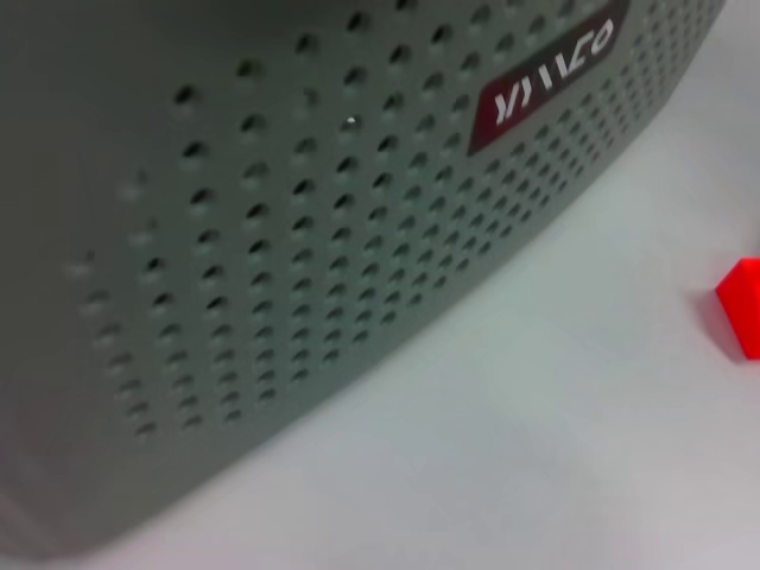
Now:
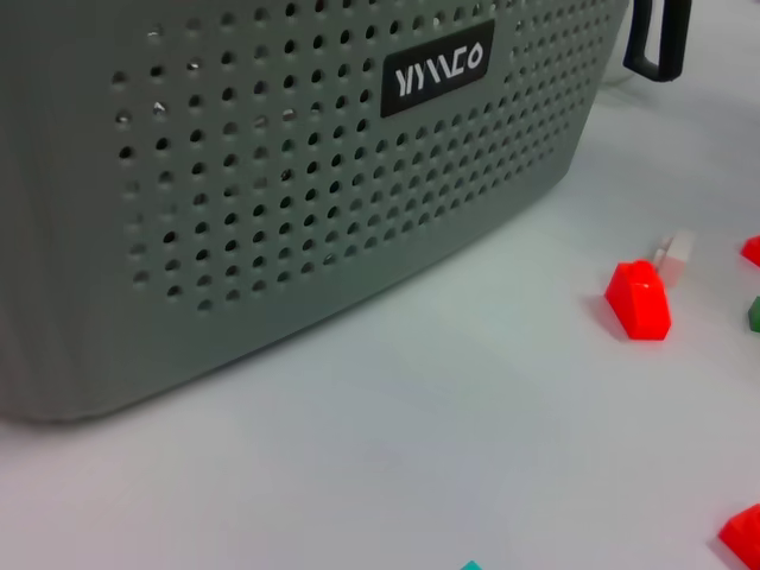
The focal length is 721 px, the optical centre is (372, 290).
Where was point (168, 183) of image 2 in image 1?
[172, 335]
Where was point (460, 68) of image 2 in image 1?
[580, 58]
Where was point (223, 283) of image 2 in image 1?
[253, 390]
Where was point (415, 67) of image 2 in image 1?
[521, 82]
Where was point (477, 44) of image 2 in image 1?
[608, 21]
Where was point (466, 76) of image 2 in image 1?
[586, 64]
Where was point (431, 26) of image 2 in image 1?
[552, 24]
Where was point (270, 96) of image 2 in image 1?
[316, 192]
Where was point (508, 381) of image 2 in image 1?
[603, 438]
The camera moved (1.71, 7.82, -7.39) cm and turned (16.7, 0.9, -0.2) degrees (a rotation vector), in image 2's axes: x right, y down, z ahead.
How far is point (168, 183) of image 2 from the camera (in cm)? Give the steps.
Same point in image 1: (172, 335)
Lens distortion: small
With the camera's turn undone = (172, 335) rotated by (-16.7, -0.9, 0.2) degrees = (146, 556)
Shift in y = 556 - 183 = 373 px
Pixels from centre = 556 - 290 = 266 px
Depth = (focal length * move down - pixels from centre * move ahead) / shift = (721 * 7.82 - 266 * (-7.39)) / 373 = (5638.22 - (-1965.74)) / 373 = 7603.96 / 373 = 20.4 cm
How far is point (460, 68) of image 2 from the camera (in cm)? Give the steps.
Same point in image 1: (580, 58)
Lens distortion: small
With the camera's turn undone = (580, 58) rotated by (-16.7, -0.9, 0.2) degrees = (559, 277)
Shift in y = 277 - 68 = 209 px
Pixels from centre = 277 - 290 = -13 px
Depth = (focal length * move down - pixels from centre * move ahead) / shift = (721 * 7.82 - (-13) * (-7.39)) / 209 = (5638.22 - 96.07) / 209 = 5542.15 / 209 = 26.5 cm
